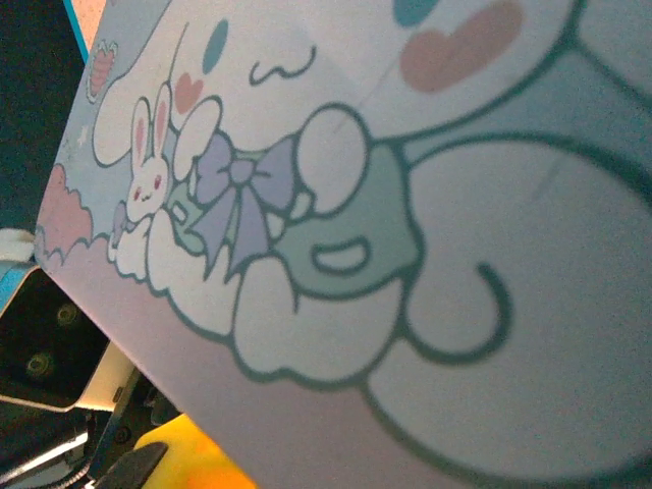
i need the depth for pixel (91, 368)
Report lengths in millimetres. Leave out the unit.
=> 152
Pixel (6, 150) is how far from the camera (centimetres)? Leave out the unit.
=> 52.3
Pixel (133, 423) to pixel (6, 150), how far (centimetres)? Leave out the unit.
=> 54.4
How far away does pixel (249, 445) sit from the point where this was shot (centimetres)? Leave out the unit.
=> 6.1
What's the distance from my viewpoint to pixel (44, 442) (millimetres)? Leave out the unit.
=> 194
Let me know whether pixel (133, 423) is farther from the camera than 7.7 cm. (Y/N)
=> Y
